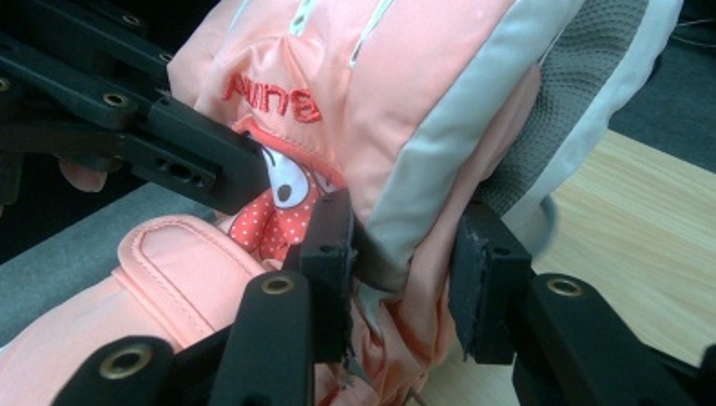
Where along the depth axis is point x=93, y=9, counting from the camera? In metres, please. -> 0.13
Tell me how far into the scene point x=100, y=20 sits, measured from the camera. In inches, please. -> 5
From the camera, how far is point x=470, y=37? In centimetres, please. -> 7
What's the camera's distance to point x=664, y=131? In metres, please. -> 1.19
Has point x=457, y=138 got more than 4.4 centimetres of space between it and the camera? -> Yes
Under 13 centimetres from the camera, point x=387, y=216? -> Yes
